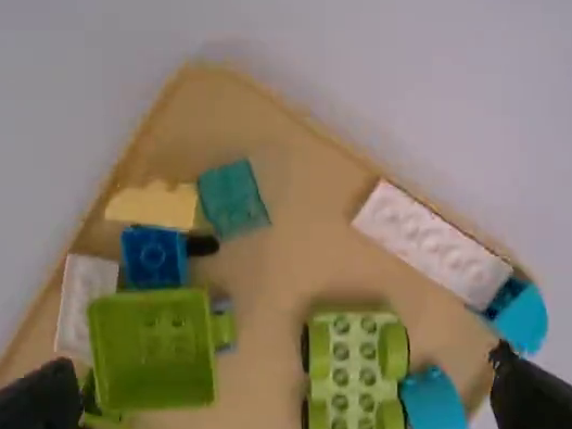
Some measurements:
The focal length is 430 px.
**Question:** How far does the spot at (215,38) lie from the point of view of this shot? Roughly is fine.
**Answer:** Close to 254 millimetres.

**Question:** The spot at (138,421) is how far from the camera? Roughly is fine.
**Answer:** About 273 millimetres from the camera.

**Question:** How far is the spot at (288,352) from where the picture was taken? Roughly is fine.
**Answer:** I'd estimate 268 millimetres.

**Question:** is the spot at (203,223) closer than 460 millimetres to the camera
Yes or no?
**Answer:** yes

**Question:** Measure how far the spot at (546,353) and the spot at (138,421) are from each other. Roughly is fine.
**Answer:** My estimate is 271 millimetres.

**Question:** How far does the camera sit from the spot at (64,347)? Roughly is fine.
**Answer:** Looks like 257 millimetres.

**Question:** Can you tell how far the spot at (518,72) is from the camera? Roughly is fine.
**Answer:** The camera is 256 millimetres from the spot at (518,72).

**Question:** Depth estimate for the spot at (546,353), please. Roughly is fine.
**Answer:** Approximately 271 millimetres.

